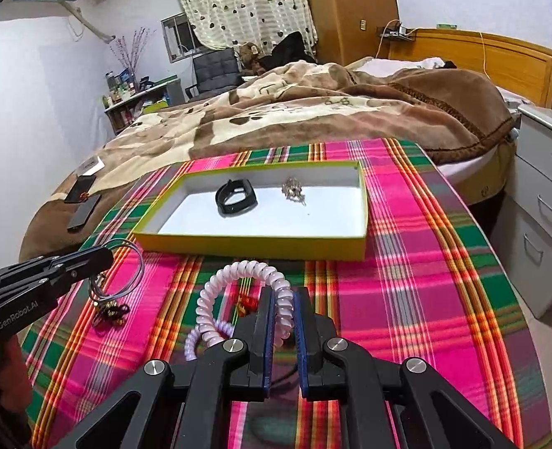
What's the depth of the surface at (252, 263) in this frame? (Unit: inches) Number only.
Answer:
5.2
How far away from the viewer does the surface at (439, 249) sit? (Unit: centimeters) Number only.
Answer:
22.4
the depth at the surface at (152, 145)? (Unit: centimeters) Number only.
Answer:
89.7
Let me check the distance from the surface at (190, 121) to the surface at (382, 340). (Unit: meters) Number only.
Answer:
1.086
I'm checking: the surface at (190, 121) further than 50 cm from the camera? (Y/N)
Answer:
Y
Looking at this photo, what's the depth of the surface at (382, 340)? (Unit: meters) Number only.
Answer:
0.170
